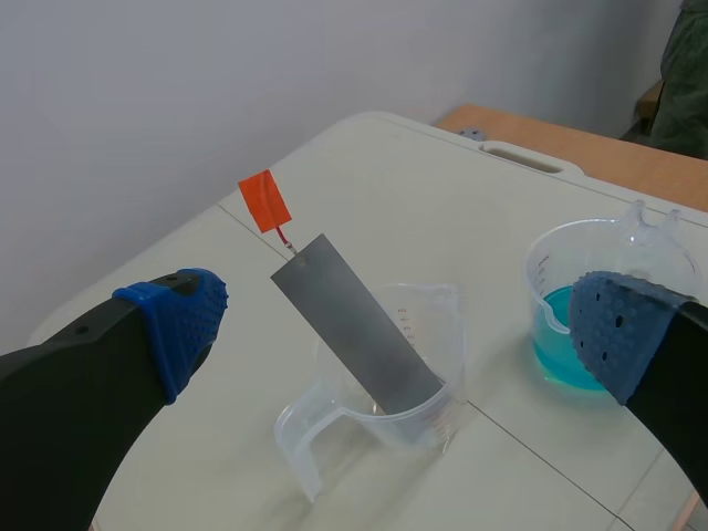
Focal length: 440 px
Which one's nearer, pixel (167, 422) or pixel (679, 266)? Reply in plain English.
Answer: That would be pixel (679, 266).
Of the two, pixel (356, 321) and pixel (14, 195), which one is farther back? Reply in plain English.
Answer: Pixel (14, 195) is more distant.
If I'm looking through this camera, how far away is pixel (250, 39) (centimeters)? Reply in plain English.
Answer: The depth is 63 cm.
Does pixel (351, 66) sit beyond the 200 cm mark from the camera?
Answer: no
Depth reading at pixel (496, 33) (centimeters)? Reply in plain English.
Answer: I'd say 96 cm.
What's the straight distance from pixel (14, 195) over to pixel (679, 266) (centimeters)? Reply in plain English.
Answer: The distance is about 68 cm.
